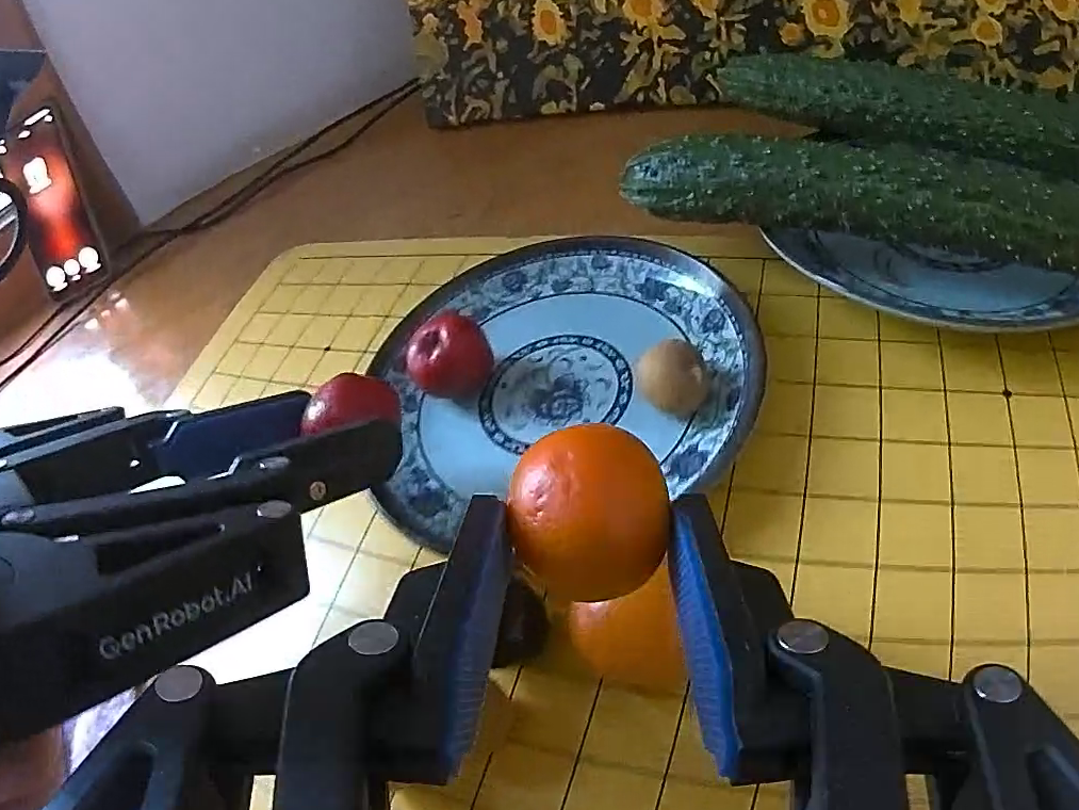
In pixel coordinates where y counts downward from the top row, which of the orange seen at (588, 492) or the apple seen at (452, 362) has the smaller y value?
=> the apple
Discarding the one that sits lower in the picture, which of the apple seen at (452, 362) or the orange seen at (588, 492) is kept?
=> the apple
